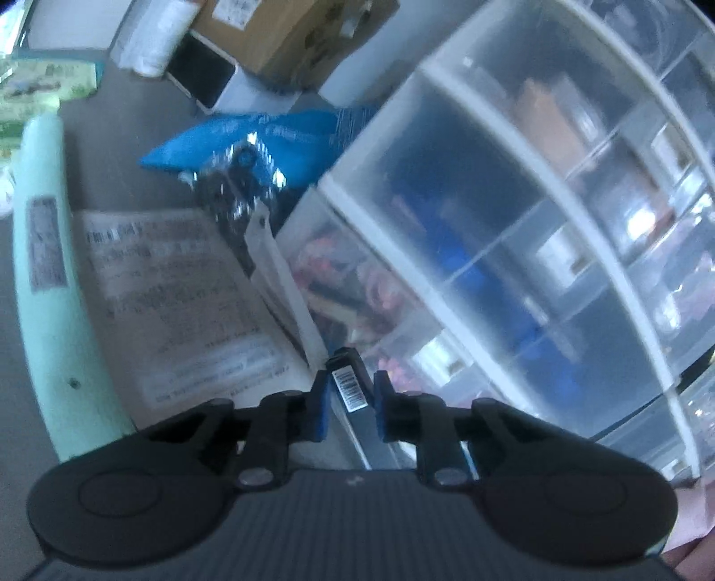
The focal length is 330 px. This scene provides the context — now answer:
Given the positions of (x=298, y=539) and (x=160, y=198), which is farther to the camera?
(x=160, y=198)

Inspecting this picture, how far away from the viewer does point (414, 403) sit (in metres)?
0.09

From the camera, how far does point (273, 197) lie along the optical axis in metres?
0.16

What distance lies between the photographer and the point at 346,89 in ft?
1.06

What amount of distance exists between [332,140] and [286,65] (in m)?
0.12

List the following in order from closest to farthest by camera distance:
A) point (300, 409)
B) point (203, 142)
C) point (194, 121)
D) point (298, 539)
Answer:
point (298, 539) → point (300, 409) → point (203, 142) → point (194, 121)

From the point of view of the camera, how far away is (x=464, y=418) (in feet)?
0.26

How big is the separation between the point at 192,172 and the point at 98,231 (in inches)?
2.43

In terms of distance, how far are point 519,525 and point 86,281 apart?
0.17m

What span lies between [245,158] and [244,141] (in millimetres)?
13

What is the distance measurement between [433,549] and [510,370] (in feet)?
0.27

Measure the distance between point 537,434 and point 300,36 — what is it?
30.6cm

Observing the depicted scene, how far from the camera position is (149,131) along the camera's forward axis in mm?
198

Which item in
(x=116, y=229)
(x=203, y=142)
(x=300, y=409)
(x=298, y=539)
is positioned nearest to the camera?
(x=298, y=539)

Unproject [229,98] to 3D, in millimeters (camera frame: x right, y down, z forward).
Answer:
(-118, -188, 251)

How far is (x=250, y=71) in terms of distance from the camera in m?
0.23

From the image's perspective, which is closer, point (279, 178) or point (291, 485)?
point (291, 485)

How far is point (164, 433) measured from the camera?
0.06 metres

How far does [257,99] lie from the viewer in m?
0.28

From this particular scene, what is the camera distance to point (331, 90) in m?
0.33

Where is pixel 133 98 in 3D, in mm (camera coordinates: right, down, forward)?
(-201, -183, 206)

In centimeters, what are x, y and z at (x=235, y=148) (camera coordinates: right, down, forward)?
(-6.5, -8.3, 15.9)

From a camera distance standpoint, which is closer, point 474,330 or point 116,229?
point 474,330
